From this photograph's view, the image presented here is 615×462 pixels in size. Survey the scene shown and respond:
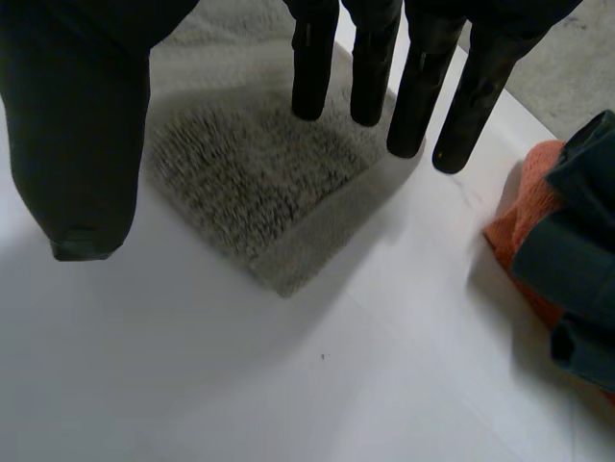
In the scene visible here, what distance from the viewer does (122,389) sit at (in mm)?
98

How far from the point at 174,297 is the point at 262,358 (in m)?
0.03

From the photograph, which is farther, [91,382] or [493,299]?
[493,299]

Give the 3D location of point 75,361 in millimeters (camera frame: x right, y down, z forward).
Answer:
(-59, 34, 96)

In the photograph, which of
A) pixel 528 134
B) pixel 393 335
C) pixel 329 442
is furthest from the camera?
pixel 528 134

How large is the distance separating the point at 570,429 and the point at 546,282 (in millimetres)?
75

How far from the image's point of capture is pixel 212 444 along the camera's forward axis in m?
0.10

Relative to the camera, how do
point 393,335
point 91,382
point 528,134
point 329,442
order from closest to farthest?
point 91,382, point 329,442, point 393,335, point 528,134

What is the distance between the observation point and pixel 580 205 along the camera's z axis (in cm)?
16.9

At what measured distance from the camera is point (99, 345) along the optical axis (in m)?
0.10

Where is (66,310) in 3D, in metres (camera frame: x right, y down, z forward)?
(-0.064, 0.022, 0.101)

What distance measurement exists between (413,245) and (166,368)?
0.14 meters

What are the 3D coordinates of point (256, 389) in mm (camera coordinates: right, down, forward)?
(-15, 49, 115)

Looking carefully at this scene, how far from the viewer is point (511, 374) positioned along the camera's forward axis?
7.08 inches

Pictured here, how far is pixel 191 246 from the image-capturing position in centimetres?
13.2

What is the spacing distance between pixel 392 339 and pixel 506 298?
3.98 inches

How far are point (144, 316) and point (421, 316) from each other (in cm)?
11.8

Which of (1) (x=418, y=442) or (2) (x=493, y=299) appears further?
(2) (x=493, y=299)

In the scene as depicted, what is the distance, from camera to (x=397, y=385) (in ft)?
0.47

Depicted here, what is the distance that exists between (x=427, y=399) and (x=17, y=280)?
0.14 meters

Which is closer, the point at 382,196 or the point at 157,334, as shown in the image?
the point at 157,334

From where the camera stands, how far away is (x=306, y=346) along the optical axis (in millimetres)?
132

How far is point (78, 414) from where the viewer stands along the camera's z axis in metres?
0.09
